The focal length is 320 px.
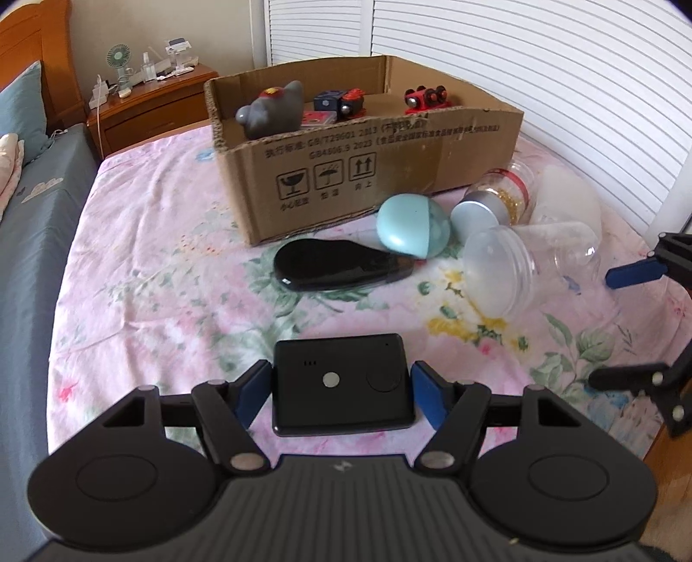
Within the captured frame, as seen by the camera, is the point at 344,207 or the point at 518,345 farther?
the point at 344,207

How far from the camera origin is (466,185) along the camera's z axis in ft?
0.885

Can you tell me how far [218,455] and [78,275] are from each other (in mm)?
248

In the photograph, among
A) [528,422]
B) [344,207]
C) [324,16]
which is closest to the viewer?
[528,422]

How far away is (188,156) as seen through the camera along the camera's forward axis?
31.4 centimetres

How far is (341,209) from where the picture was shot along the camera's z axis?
228mm

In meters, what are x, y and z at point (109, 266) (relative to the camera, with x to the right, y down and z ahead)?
(-0.188, -0.019, 0.211)

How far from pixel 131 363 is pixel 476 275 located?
21.8 centimetres

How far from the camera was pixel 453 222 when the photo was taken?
0.215 meters

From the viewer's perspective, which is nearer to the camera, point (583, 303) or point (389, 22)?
point (583, 303)

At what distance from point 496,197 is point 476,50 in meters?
0.499

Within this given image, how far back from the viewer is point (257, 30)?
3.561 ft

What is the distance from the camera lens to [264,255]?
0.214m

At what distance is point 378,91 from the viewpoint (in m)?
0.405

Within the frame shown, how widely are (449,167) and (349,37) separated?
81.3 cm

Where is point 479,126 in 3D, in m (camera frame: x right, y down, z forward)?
(0.109, -0.130, 0.216)

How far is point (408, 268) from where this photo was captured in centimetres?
20.1

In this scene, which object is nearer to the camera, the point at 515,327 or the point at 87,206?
the point at 515,327

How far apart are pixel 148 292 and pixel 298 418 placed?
0.460 feet

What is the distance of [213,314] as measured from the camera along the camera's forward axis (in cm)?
18.7

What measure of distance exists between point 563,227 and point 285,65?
0.361 meters

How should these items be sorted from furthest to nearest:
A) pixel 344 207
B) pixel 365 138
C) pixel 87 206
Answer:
pixel 87 206, pixel 344 207, pixel 365 138

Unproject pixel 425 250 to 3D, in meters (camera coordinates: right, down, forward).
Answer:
(0.054, -0.026, 0.203)
